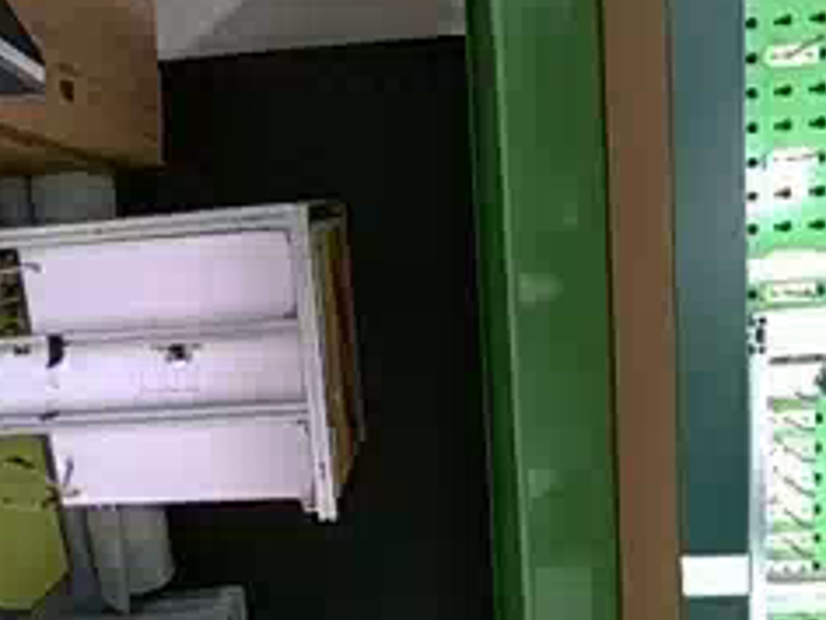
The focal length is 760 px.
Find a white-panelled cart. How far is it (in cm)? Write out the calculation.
Location: (162, 281)
Edge pixels: (95, 226), (117, 505)
Size in pixels = sqrt((117 - 95)^2 + (505 - 226)^2) = 280 px
Real size: about 33.3 cm
Distance from the camera = focal length * real size / size in pixels = 760 * 33.3 / 280 = 90.4 cm
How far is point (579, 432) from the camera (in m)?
0.460
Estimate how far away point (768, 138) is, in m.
1.127
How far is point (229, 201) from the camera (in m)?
1.246
